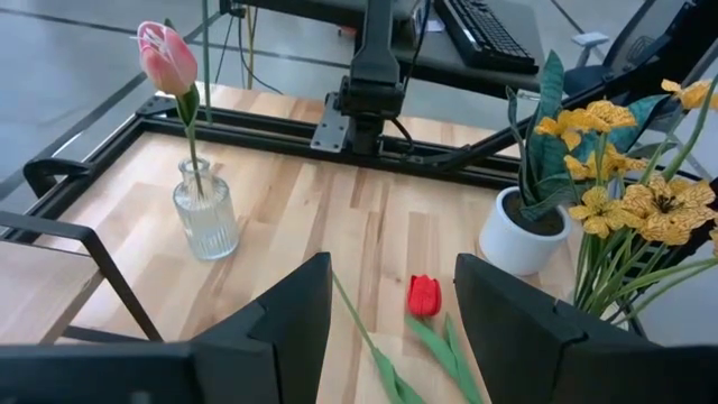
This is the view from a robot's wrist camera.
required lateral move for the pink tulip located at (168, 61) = left
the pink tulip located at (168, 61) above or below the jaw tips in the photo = above
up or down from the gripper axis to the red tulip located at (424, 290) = down
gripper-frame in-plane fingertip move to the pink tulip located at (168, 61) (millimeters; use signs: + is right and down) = (-132, -63)
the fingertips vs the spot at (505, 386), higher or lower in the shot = higher
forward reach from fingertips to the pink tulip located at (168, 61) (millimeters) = 147
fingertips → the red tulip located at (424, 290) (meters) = 0.322
